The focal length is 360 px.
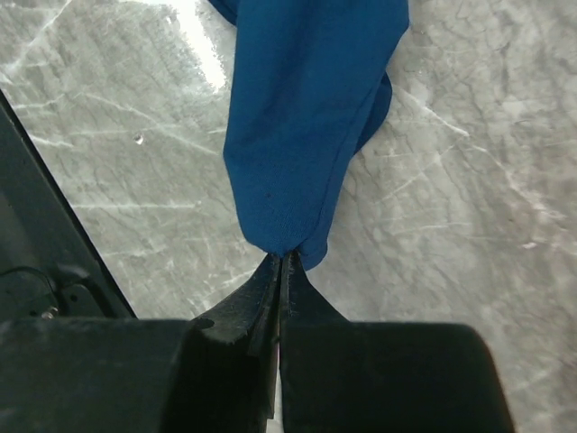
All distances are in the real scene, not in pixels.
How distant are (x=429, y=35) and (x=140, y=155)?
194mm

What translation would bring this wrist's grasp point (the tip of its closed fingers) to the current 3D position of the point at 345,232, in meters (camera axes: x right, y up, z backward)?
(0.039, 0.007, -0.087)

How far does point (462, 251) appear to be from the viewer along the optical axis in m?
0.231

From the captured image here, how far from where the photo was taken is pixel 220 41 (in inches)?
8.33

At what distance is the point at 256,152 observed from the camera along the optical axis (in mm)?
156

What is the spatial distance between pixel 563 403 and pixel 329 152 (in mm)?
258

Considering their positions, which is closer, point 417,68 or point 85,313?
point 417,68

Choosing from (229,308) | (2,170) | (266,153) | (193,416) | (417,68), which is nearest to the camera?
(193,416)

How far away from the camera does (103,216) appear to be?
25.2cm

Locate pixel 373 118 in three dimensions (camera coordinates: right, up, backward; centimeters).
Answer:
(4.6, 5.7, -20.9)

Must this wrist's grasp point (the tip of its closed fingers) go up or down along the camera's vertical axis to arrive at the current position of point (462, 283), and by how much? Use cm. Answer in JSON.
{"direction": "down", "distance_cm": 2.8}

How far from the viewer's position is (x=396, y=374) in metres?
0.031

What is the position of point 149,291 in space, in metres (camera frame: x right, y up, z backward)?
(-0.110, -0.058, -0.265)

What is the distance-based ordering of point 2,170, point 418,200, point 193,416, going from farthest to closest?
point 2,170, point 418,200, point 193,416

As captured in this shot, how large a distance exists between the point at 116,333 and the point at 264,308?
0.056 metres

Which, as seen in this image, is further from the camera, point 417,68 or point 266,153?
point 417,68

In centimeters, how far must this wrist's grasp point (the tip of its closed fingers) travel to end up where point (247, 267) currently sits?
10.7

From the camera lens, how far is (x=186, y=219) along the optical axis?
0.246 meters

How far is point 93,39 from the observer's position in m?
0.219

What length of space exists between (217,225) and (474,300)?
183mm

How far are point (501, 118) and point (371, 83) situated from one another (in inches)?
3.60

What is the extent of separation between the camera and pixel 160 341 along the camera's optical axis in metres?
0.033

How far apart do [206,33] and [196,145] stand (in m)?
0.067

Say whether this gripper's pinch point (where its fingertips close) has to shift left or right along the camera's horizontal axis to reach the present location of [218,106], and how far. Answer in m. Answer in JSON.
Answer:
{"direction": "left", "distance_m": 0.043}

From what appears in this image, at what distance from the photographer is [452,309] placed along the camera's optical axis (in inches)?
9.57

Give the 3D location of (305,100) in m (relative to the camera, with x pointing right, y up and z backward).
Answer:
(0.004, 0.052, -0.162)

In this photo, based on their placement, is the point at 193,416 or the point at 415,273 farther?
the point at 415,273
